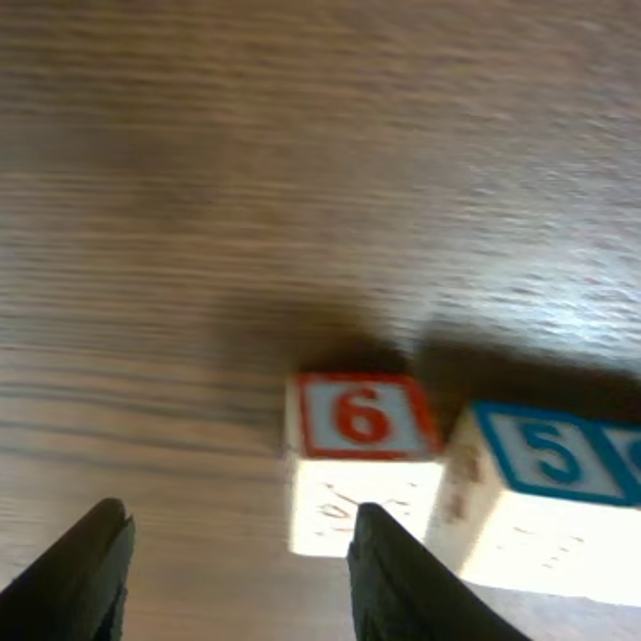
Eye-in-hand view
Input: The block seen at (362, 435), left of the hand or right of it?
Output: right
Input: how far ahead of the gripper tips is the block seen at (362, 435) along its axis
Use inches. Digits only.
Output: 1.1
